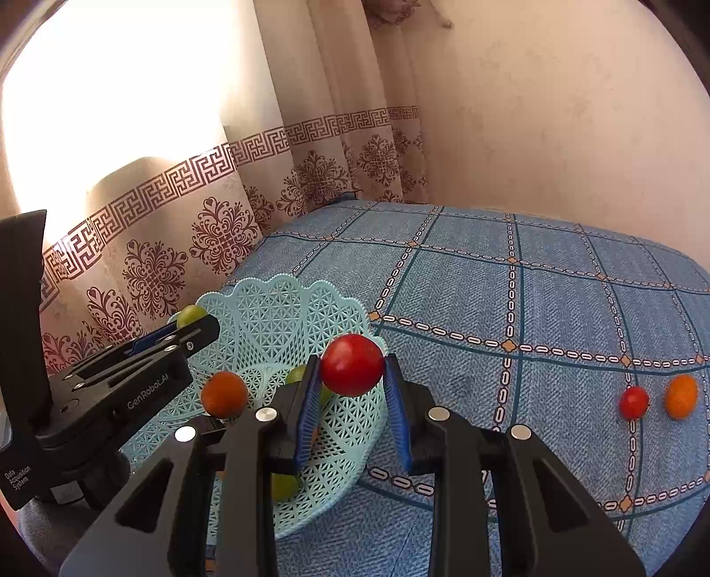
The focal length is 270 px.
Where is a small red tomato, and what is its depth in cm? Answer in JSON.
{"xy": [351, 363], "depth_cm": 10.9}
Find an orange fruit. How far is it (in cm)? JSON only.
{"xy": [225, 395], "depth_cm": 16.9}
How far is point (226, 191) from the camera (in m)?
0.36
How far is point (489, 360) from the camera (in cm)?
19.5
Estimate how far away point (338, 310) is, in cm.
20.9
